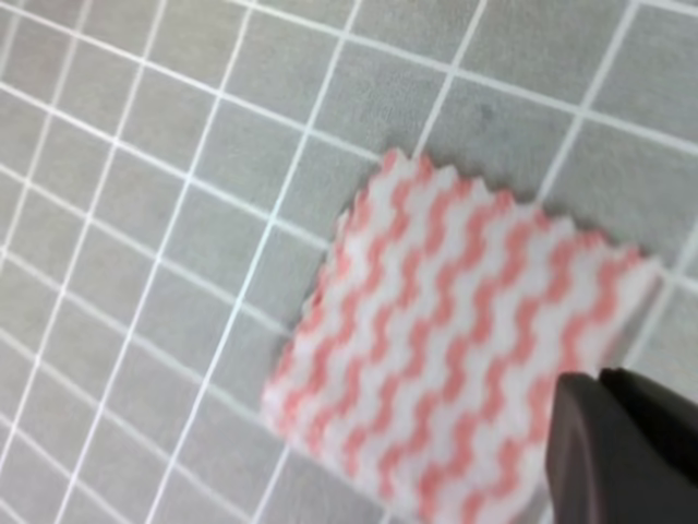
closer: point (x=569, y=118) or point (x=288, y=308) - point (x=569, y=118)
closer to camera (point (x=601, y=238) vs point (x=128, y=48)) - point (x=601, y=238)
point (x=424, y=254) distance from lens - 9 inches
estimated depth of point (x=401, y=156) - 10 inches
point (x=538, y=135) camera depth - 9 inches
